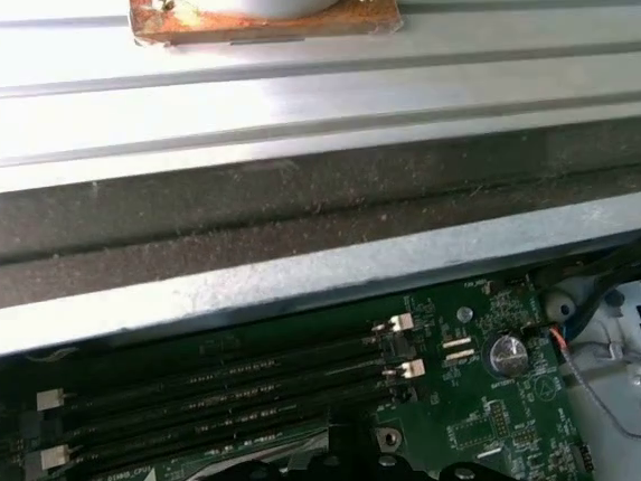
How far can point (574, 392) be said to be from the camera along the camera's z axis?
9.21 inches

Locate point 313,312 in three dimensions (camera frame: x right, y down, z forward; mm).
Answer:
(-3, 33, 204)

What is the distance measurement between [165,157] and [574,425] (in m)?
0.241

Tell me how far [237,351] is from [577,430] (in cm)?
17.2

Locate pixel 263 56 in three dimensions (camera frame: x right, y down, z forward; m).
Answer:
(-0.030, -0.098, 0.238)

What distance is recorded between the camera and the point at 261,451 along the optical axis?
185 mm

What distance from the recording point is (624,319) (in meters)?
0.251

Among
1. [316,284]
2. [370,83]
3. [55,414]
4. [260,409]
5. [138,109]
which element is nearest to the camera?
[316,284]

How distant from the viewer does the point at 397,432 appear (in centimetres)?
19.6

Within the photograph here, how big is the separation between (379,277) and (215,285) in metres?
0.021

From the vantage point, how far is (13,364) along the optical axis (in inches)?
6.84

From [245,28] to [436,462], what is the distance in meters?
0.233

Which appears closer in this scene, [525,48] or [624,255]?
[624,255]

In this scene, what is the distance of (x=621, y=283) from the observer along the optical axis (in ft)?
0.818

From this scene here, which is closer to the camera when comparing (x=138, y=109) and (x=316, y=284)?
(x=316, y=284)

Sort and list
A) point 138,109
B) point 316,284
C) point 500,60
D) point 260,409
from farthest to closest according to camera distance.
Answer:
point 500,60
point 138,109
point 260,409
point 316,284

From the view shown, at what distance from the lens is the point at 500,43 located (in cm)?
26.9

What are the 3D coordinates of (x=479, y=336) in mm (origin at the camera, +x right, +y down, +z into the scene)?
(79, 48, 218)

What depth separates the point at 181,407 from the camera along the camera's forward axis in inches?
7.19

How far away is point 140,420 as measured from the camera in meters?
0.179

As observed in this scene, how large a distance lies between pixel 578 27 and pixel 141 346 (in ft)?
1.042

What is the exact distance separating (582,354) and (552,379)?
0.139 ft

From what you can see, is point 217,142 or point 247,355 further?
point 217,142
